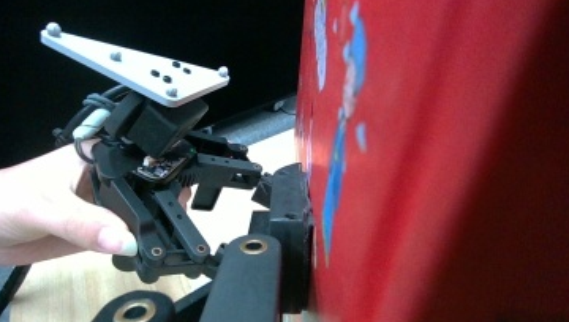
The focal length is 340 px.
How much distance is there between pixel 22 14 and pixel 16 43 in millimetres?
76

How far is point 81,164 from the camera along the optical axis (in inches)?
8.11

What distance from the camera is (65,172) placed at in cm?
20.3

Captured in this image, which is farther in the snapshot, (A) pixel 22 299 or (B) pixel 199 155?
(A) pixel 22 299

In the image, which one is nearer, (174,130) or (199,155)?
(174,130)

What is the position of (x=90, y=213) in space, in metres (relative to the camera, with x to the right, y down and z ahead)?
(-0.102, 0.028, 0.181)

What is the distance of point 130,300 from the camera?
0.065 metres

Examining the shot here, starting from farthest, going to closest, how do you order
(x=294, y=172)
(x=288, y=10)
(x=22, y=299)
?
(x=288, y=10) > (x=22, y=299) > (x=294, y=172)

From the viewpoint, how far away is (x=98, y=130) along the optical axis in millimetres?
202

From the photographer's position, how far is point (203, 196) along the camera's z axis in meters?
0.253

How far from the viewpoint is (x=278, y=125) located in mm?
1666

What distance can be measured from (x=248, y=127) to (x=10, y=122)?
2.991ft

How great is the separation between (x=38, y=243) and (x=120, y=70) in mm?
134

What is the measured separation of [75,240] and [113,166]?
0.043 metres

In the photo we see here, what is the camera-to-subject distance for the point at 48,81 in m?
1.001

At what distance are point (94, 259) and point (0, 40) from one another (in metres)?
0.886

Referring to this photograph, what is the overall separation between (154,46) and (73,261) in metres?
0.965

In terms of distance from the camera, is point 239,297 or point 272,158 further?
point 272,158

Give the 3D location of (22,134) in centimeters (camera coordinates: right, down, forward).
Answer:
(-77.5, -7.7, 103.3)

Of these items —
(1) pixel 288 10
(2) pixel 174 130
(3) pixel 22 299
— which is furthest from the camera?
(1) pixel 288 10

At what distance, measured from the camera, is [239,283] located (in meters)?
0.068

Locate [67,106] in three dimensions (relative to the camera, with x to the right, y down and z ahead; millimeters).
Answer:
(-662, -166, 1063)

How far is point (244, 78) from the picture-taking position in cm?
145.3
